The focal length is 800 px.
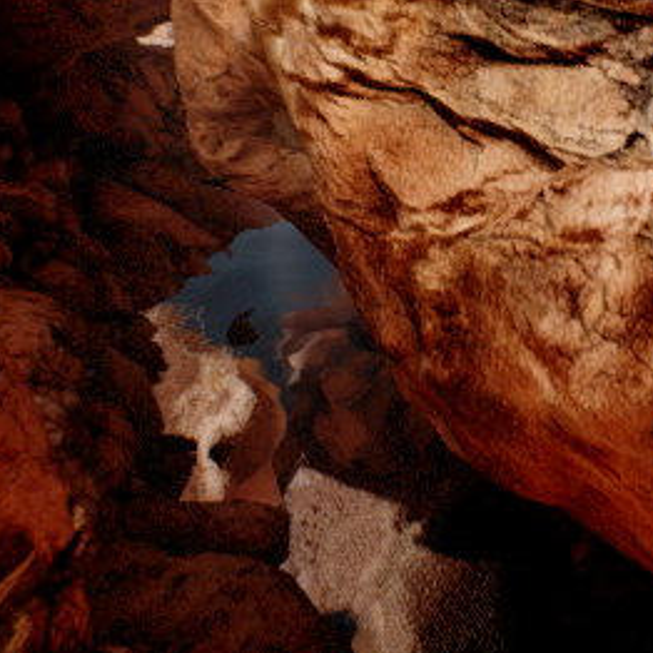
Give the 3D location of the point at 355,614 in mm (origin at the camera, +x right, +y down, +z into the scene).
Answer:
(1293, 8902, 28632)

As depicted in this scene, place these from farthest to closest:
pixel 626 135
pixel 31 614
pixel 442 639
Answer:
pixel 442 639 → pixel 31 614 → pixel 626 135

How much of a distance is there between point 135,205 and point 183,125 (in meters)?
9.07

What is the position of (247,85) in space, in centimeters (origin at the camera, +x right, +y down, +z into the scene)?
(-173, -546, 1800)

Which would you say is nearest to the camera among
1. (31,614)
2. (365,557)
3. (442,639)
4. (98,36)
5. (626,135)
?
(626,135)

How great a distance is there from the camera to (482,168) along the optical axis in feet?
42.3

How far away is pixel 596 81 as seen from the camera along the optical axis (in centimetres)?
1182

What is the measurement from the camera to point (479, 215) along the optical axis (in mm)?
13002

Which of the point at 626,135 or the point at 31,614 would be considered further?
the point at 31,614

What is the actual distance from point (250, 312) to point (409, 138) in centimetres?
2780

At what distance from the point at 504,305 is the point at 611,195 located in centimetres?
257

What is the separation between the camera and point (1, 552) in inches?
467

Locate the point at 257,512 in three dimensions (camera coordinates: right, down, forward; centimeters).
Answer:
(-196, 598, 3042)

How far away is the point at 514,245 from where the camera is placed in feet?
41.3

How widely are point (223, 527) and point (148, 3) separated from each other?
22.5 m

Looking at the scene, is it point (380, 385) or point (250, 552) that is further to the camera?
point (380, 385)

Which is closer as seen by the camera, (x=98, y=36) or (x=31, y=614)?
(x=31, y=614)

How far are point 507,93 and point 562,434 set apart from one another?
5.61m

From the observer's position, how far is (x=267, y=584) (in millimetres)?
21978

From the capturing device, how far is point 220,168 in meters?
20.5

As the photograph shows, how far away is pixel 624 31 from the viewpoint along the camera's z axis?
1191cm

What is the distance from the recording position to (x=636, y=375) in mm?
11292

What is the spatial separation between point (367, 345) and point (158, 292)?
10.3 metres
